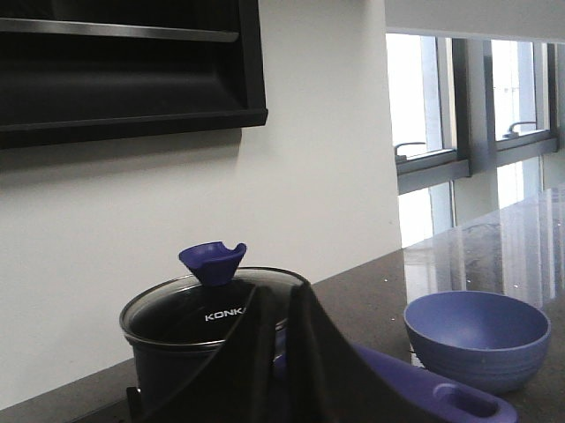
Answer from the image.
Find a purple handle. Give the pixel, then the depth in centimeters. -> (433, 394), 21.2 cm
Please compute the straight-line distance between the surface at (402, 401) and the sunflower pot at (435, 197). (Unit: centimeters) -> I can't spot any sunflower pot.
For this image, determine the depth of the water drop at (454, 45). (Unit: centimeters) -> The camera can't see the water drop from here.
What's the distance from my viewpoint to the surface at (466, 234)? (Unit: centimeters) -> about 102.5 cm
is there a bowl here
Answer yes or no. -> yes
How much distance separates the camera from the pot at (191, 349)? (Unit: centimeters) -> about 31.7 cm
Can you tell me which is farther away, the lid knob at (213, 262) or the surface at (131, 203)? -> the surface at (131, 203)
